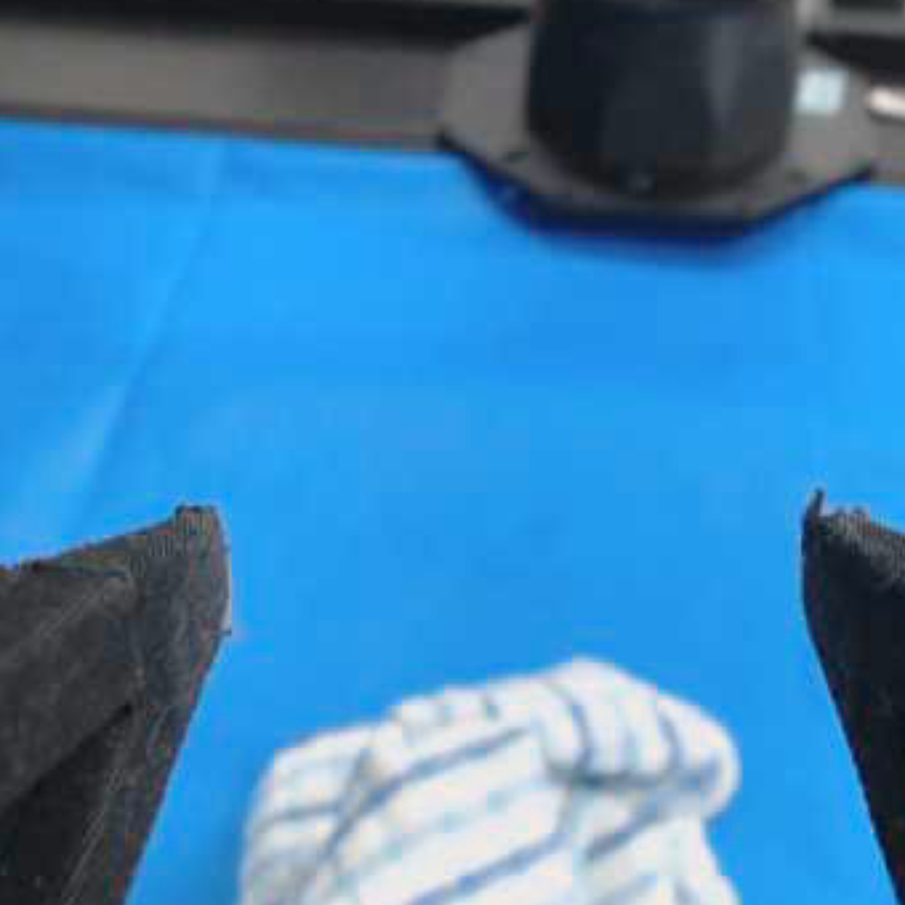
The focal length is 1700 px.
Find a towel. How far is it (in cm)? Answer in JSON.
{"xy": [485, 861], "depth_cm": 36.3}
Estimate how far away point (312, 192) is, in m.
0.764
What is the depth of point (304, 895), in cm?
35.9
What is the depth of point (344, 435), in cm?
62.3
